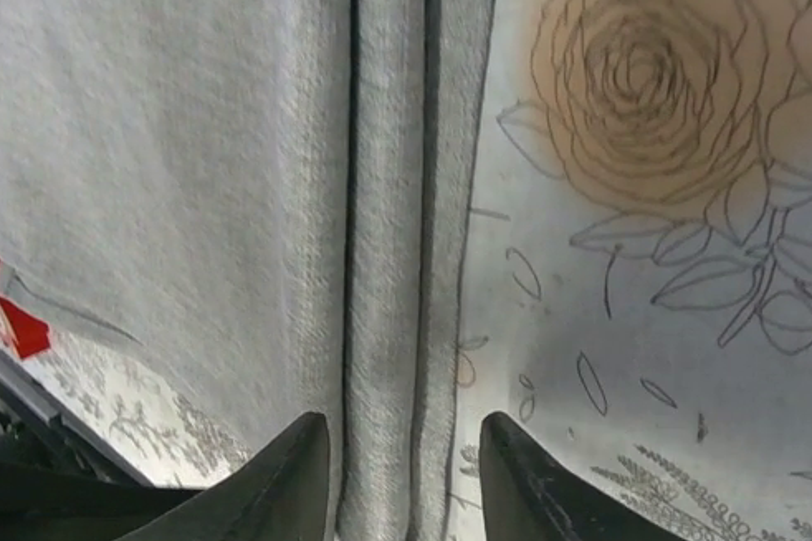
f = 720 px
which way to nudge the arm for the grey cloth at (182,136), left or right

left

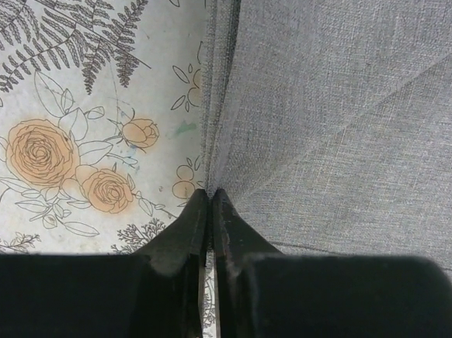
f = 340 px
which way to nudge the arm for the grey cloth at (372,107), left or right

right

